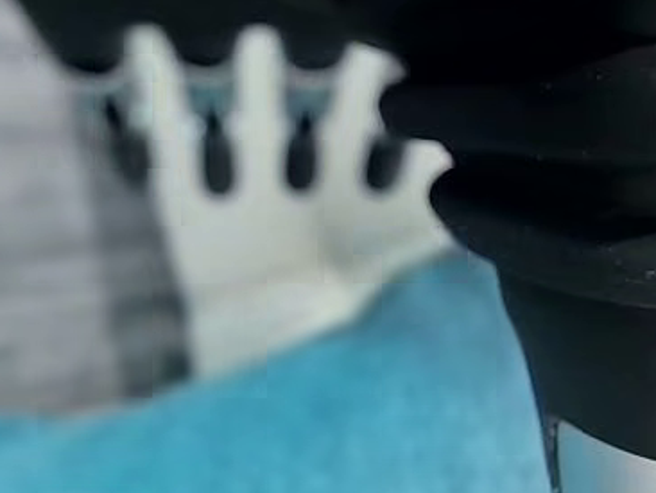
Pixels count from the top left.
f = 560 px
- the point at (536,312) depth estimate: 7.7 cm
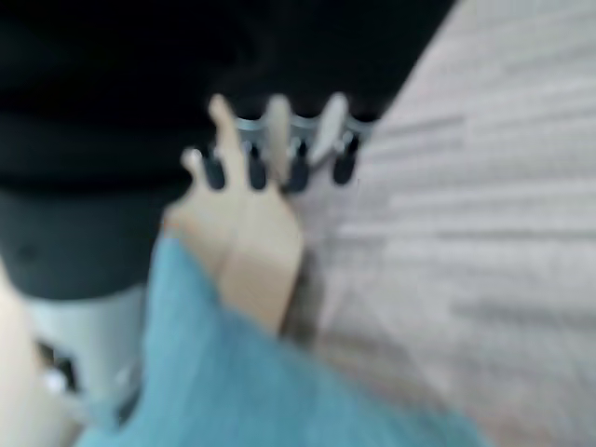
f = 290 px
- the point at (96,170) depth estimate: 6.7 cm
